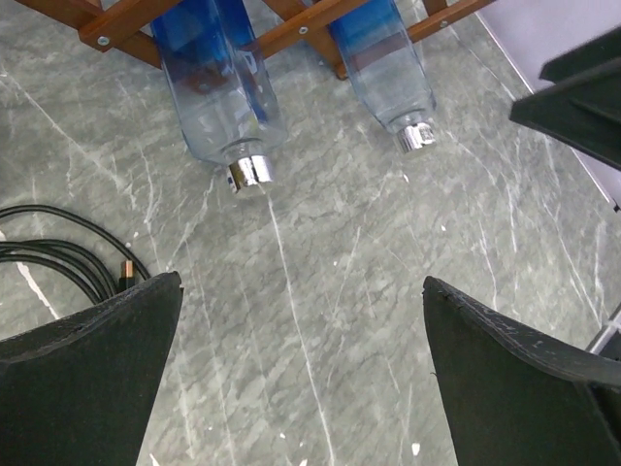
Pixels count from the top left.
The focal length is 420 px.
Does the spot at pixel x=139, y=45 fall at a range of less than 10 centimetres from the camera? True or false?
False
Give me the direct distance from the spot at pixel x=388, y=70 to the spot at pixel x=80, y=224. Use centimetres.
Best guess: 27.8 centimetres.
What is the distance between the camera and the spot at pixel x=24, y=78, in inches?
It's about 13.6 inches away.
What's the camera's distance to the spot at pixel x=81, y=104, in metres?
The spot at pixel x=81, y=104 sits about 0.356 metres away.
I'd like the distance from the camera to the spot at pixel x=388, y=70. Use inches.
Roughly 13.7 inches.
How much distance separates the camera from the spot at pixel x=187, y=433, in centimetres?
The depth is 31.7 centimetres.
